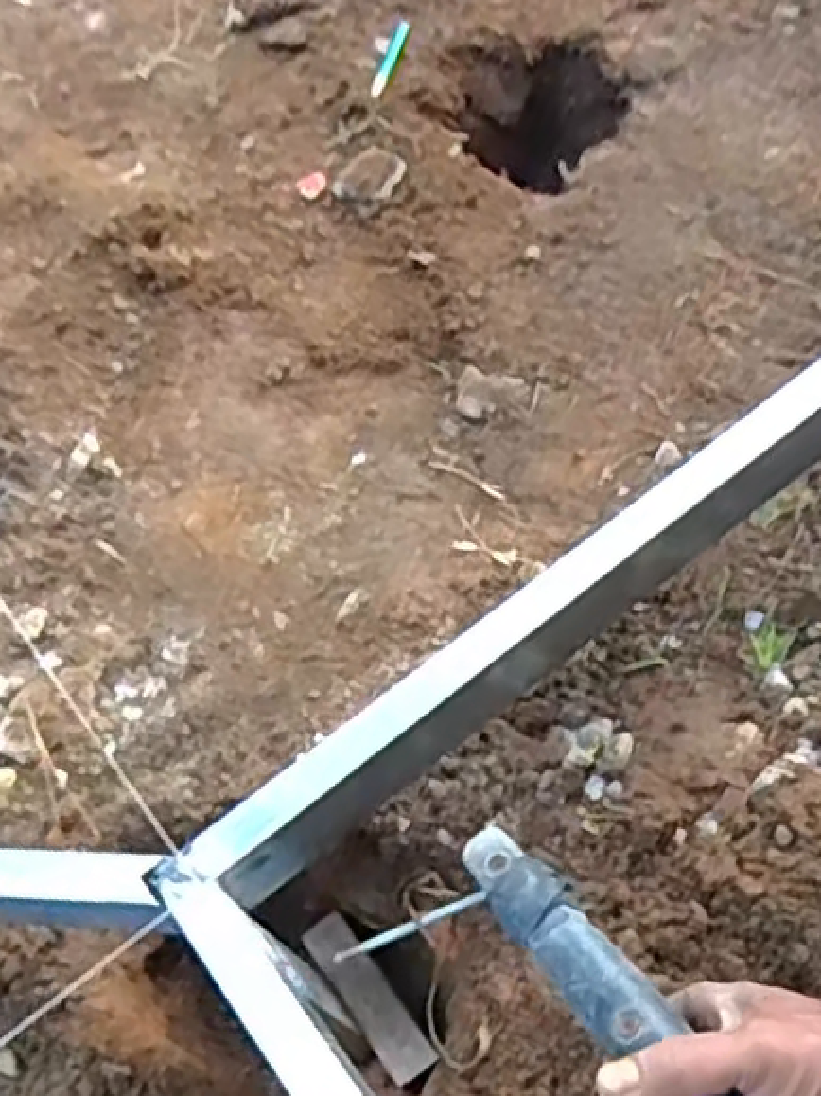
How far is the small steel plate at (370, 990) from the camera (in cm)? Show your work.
Edge pixels: (319, 921), (423, 1081)
Real size ≈ 13.1 cm
Size in the image = √((423 − 319)² + (1081 − 921)²) = 191 px
Focal length ≈ 1170 px
Depth = focal length × real size / size in the image = 1170 × 13.1 / 191 = 80.2 cm
